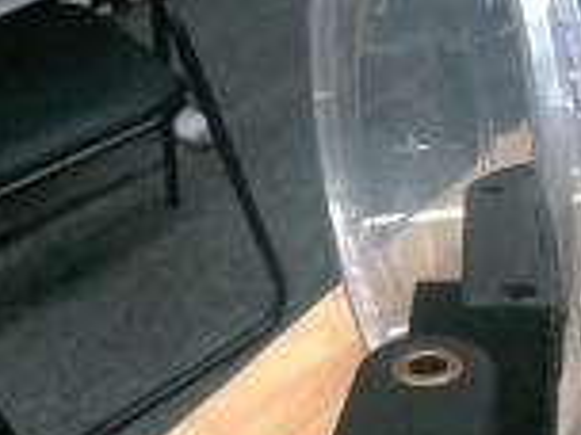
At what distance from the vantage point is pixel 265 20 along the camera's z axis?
2.179m

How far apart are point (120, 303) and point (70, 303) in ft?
0.279

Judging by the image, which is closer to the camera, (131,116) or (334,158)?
(334,158)

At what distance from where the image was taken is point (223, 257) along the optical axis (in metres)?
1.515

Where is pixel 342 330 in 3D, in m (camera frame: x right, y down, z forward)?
(0.032, 0.067, 0.501)

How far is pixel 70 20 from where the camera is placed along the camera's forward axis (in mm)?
1301

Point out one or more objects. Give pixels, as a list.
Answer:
- cup [445, 74]

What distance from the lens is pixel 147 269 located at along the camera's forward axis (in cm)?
153.0

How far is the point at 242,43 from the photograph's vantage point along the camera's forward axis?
82.81 inches

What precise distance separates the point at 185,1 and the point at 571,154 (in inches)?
92.05

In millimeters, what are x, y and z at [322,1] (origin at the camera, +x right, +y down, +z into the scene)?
(8, -51, 200)

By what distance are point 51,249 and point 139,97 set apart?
591 mm

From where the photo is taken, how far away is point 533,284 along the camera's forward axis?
0.080 metres

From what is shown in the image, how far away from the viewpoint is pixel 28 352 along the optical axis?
1426mm

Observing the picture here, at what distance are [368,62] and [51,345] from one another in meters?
1.309

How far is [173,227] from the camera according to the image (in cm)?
160.2
